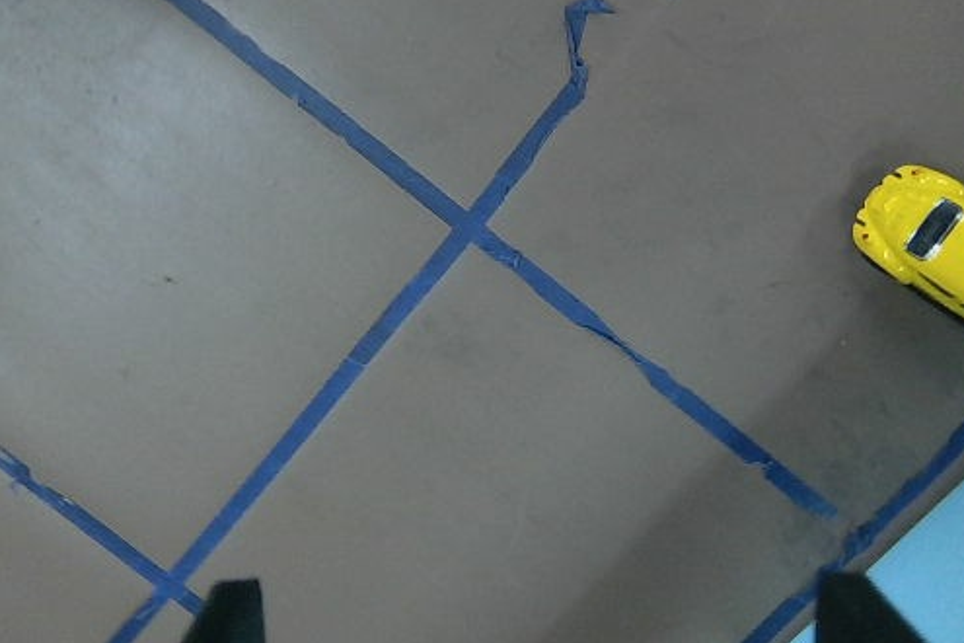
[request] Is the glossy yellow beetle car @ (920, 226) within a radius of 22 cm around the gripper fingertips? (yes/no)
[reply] no
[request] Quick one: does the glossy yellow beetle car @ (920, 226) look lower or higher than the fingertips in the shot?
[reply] higher
